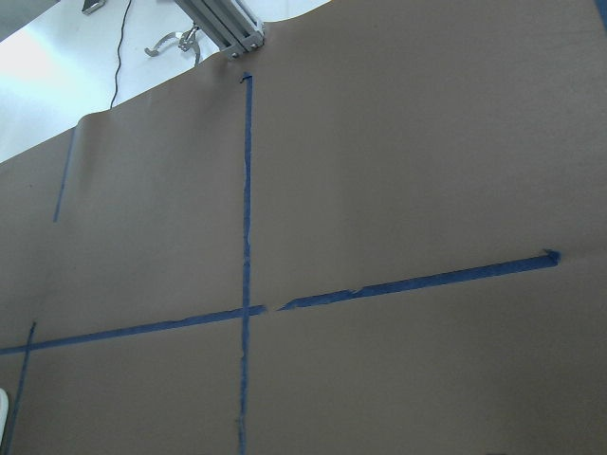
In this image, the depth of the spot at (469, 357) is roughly 358 mm.
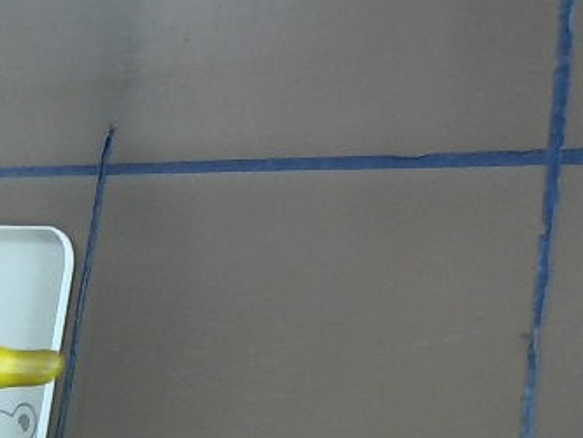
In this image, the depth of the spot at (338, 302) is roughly 557 mm.
